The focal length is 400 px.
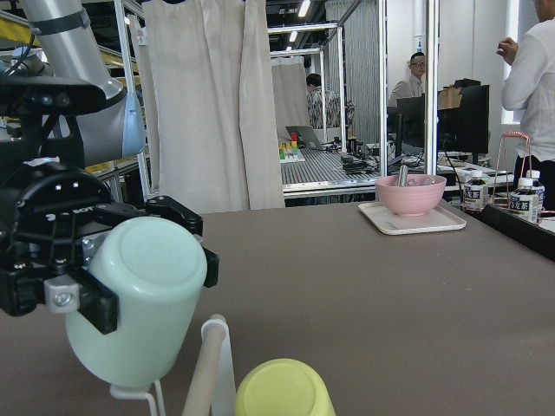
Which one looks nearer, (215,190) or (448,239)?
(448,239)

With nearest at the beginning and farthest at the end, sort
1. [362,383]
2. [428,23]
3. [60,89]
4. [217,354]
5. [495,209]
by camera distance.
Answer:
[217,354] < [60,89] < [362,383] < [495,209] < [428,23]

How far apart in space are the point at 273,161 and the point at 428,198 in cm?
96.0

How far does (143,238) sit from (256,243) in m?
0.776

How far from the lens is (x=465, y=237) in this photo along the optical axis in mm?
945

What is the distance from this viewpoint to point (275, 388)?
24.8 centimetres

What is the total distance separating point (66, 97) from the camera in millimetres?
322

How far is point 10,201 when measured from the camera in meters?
0.270

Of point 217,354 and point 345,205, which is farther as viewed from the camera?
point 345,205

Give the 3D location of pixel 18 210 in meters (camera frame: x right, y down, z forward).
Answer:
(-0.171, 0.002, 0.263)

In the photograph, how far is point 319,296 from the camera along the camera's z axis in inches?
27.79

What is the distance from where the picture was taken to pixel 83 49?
26.78 inches

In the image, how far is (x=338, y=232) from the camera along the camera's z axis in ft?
3.449

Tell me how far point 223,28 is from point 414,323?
1628mm

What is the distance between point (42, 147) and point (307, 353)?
40.4cm

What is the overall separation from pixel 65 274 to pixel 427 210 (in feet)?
3.394

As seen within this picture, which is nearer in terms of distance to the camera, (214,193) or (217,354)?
(217,354)

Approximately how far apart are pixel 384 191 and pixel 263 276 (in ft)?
1.659

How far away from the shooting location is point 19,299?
0.754 feet

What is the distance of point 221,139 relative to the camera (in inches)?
75.32

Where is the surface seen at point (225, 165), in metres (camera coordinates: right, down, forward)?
(-0.259, -0.197, 1.940)

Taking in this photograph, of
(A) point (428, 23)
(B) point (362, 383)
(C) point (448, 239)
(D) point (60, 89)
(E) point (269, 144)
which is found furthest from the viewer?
(E) point (269, 144)

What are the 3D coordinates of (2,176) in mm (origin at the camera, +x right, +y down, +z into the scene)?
(-203, -22, 294)
